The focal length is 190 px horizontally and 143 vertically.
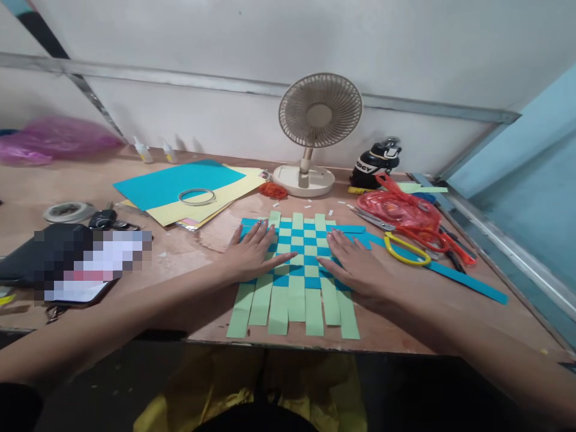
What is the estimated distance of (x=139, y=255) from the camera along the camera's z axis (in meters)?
0.36

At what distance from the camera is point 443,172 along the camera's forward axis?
2.261ft

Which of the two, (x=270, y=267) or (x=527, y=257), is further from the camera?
(x=527, y=257)

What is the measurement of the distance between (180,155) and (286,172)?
43.2 cm

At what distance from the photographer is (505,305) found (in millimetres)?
343

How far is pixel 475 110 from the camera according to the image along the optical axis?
1.516ft

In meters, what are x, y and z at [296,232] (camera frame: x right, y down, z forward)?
(0.021, 0.049, 0.431)

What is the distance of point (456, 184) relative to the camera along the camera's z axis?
88.0cm

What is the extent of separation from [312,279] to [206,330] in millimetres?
189

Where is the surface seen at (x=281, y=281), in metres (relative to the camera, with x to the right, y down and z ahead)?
(-0.011, 0.153, 0.336)

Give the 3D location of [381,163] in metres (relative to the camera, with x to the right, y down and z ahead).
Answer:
(0.256, -0.189, 0.509)

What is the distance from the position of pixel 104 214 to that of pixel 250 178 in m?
0.35

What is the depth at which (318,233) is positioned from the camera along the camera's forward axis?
43.2cm

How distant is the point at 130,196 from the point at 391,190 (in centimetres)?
66.9

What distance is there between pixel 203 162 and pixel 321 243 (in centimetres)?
55.0

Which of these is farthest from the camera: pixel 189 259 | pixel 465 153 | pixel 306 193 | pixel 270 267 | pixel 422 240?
pixel 465 153

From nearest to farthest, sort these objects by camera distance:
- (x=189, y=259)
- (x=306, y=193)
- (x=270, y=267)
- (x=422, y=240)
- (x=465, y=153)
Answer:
(x=270, y=267) < (x=189, y=259) < (x=422, y=240) < (x=306, y=193) < (x=465, y=153)

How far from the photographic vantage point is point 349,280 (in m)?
0.30

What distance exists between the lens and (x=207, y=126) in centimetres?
59.2

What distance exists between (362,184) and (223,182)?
16.40 inches

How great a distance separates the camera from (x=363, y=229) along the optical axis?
45.4cm

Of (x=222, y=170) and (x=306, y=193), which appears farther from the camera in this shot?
(x=222, y=170)

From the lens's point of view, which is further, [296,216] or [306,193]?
[306,193]
